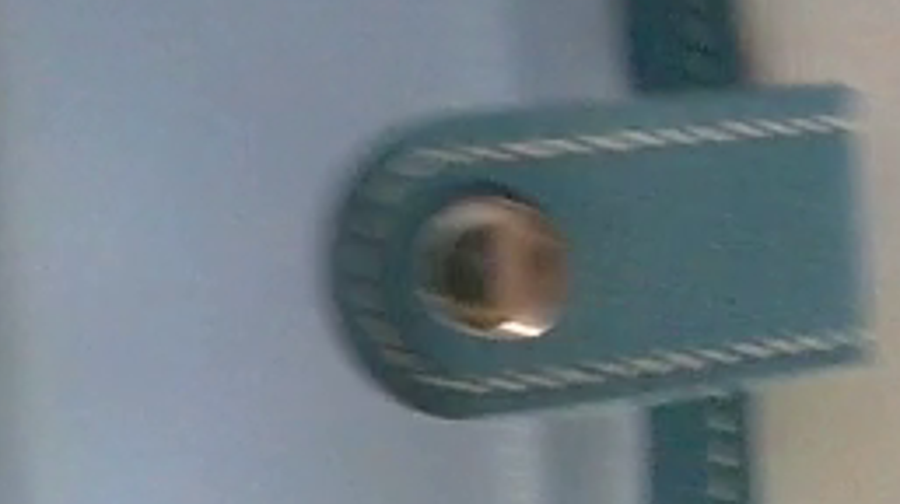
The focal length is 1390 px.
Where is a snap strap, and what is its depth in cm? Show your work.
Pixel: (597, 260)
Opposite edges: (584, 103), (608, 403)
Size in the image = √((608 - 584)² + (403 - 103)²) = 301 px
Real size ≈ 2.2 cm
Distance = focal length · real size / size in the image = 1390 · 2.2 / 301 = 10.2 cm
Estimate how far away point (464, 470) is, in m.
0.124
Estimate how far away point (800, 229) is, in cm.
10.4
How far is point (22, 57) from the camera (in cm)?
13.7
